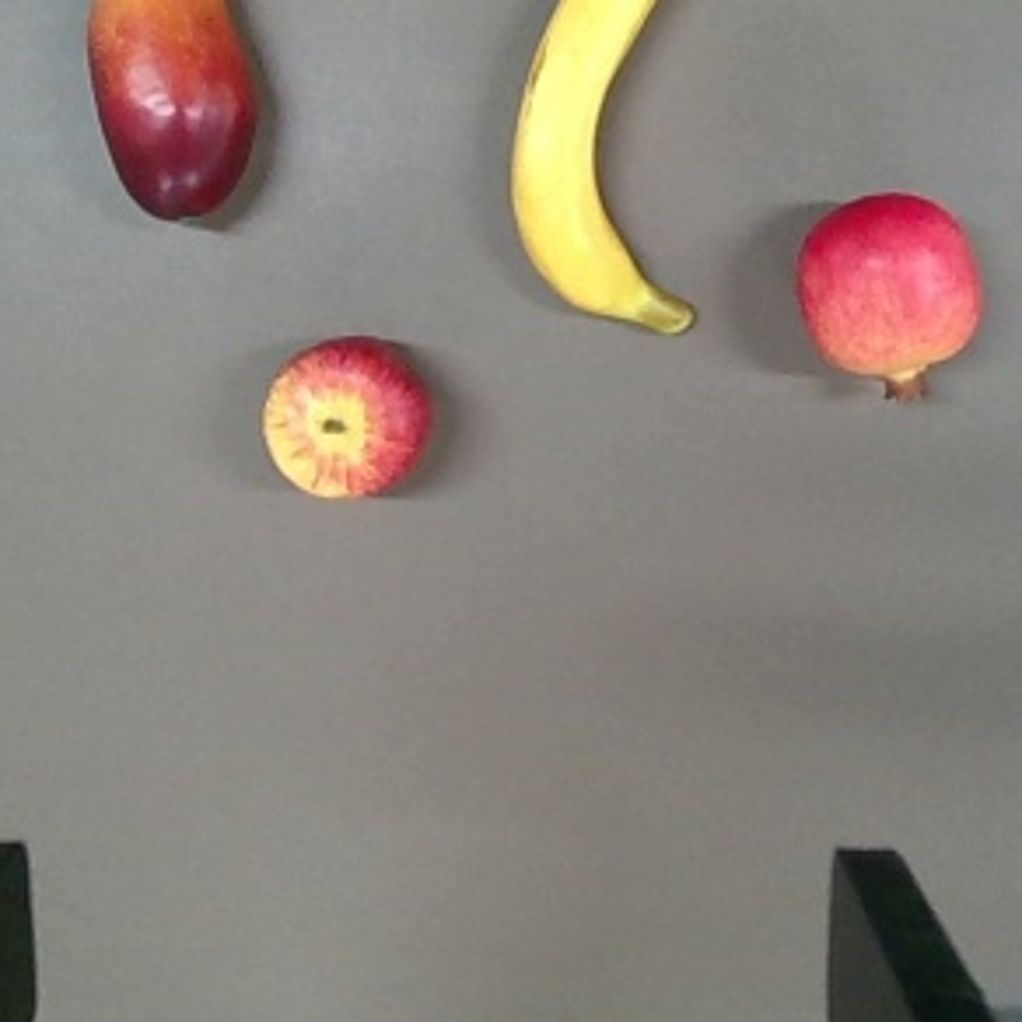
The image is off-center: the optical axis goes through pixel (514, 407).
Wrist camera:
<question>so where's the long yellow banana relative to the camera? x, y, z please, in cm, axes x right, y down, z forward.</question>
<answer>(2.3, -7.3, 58.5)</answer>
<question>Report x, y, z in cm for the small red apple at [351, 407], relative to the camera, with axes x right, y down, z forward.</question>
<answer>(-6.8, 0.0, 57.0)</answer>
